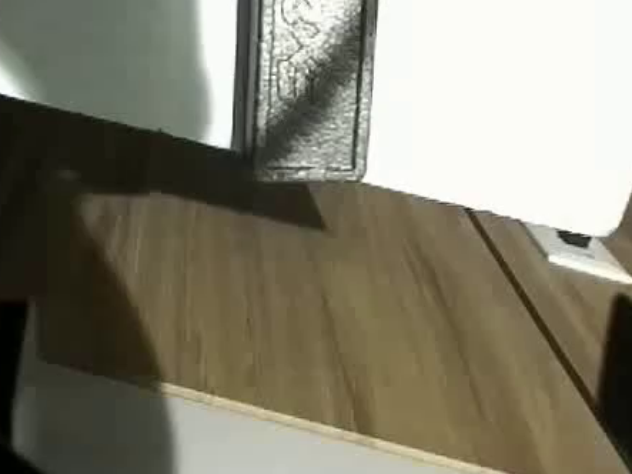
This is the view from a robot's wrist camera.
Report the depth value at the spot at pixel (96,299).
1: 672 mm 2: 353 mm 3: 1278 mm 4: 186 mm
1
distance from camera to the spot at pixel (522,210)?
1: 201 mm 2: 495 mm 3: 316 mm
2
Roughly how far is the spot at pixel (441,374) from the eraser at (314,33) in the actual scene?
1: 348 mm 2: 163 mm
1
If you measured from the camera, would the spot at pixel (440,99) or the spot at pixel (441,374) be closer?
1: the spot at pixel (441,374) 2: the spot at pixel (440,99)
2
I'd like the distance from the camera to the eraser at (314,33).
1: 186 mm 2: 117 mm 3: 294 mm 4: 466 mm
4
Not the pixel distance, the real one: how far is the spot at pixel (96,299) from the spot at pixel (525,290)?
1: 1431 mm 2: 778 mm 3: 2631 mm 4: 423 mm
4
distance from the spot at pixel (522,210) to the spot at pixel (424,449)?
1: 370 mm 2: 209 mm
2
